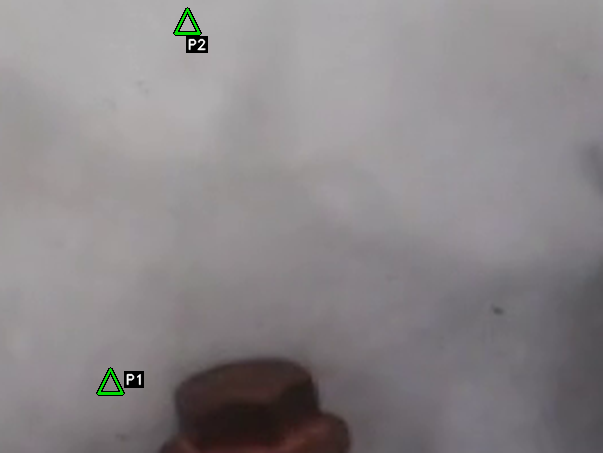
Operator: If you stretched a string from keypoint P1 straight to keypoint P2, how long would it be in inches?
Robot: 1.6
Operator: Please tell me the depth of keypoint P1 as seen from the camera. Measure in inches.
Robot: 4.8
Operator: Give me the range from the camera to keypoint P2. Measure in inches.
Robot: 4.8
